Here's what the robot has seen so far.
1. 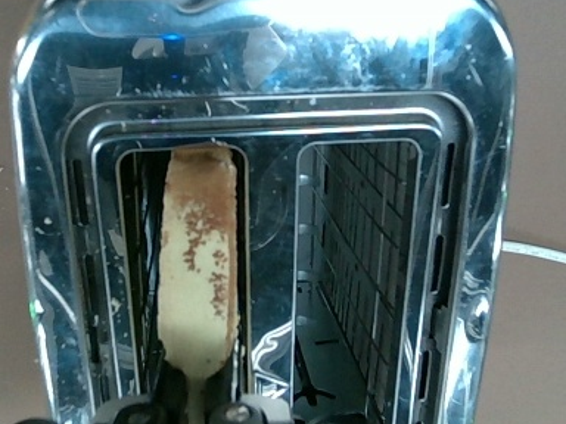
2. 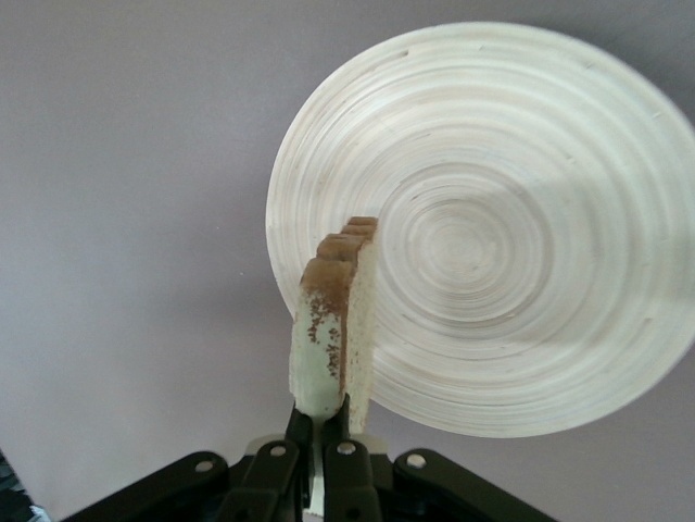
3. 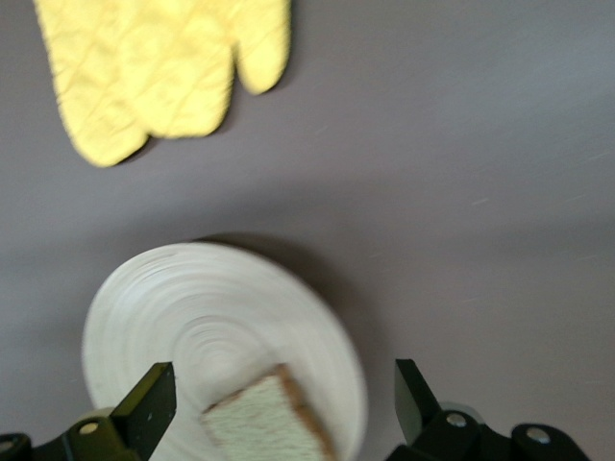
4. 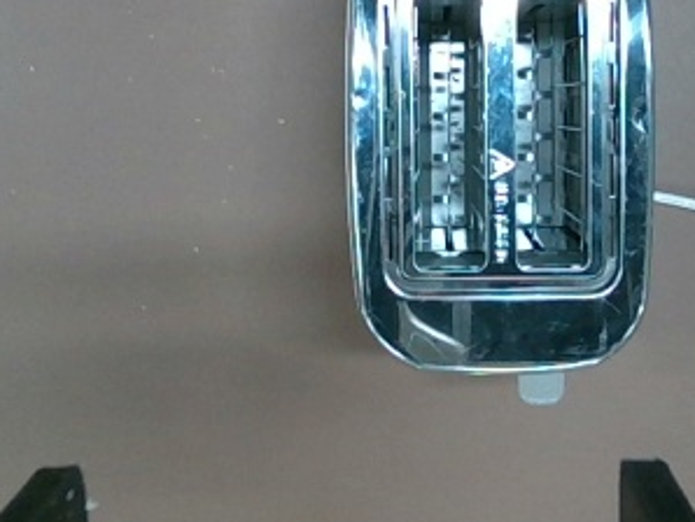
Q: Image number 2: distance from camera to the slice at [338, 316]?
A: 13cm
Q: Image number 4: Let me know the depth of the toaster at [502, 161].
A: 45cm
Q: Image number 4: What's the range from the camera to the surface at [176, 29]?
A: 63cm
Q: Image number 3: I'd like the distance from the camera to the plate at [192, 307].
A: 38cm
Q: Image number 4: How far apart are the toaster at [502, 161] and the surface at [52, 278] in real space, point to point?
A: 37cm
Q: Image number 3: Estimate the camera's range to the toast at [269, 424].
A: 37cm
